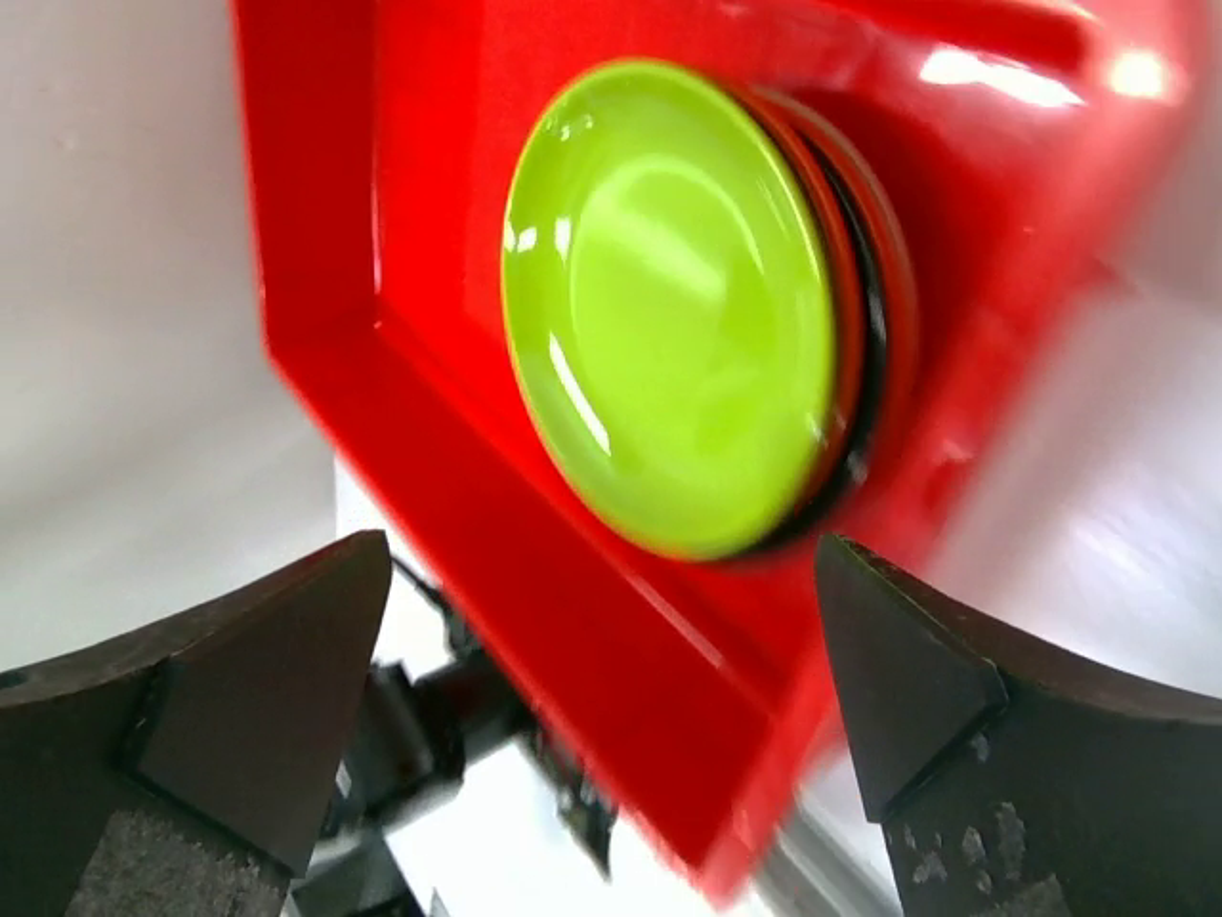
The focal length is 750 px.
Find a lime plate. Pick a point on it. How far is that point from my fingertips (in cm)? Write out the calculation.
Where the fingertips would meet: at (598, 549), depth: about 14.9 cm
Lime plate: at (669, 281), depth: about 23.2 cm
Ahead = object depth - fingertip depth = 23.2 - 14.9 = 8.3 cm
Right of the fingertips: about 1.9 cm
Down from the fingertips: about -7.2 cm
Total distance = sqrt(ahead^2 + right^2 + down^2) = sqrt(8.3^2 + 1.9^2 + (-7.2)^2) = 11.2 cm
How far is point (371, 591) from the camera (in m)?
0.139
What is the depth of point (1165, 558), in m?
0.191
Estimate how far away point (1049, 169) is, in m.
0.185
